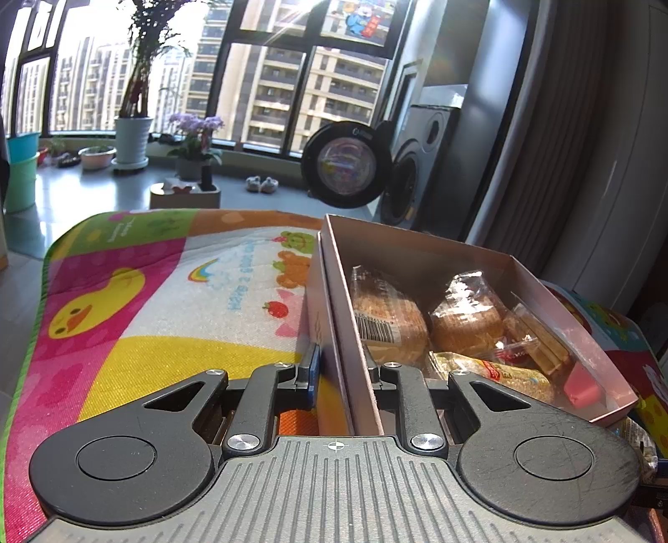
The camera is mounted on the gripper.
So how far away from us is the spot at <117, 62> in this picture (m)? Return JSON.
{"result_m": 1.80}

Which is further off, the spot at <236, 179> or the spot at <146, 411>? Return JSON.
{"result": "spot at <236, 179>"}

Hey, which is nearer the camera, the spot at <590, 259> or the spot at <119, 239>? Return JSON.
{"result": "spot at <119, 239>"}

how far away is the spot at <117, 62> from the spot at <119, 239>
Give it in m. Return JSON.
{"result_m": 2.93}

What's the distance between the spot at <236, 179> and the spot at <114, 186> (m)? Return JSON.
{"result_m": 0.95}

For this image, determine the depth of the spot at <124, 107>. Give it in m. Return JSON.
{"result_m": 1.68}

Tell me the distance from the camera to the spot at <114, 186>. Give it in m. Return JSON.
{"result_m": 1.66}

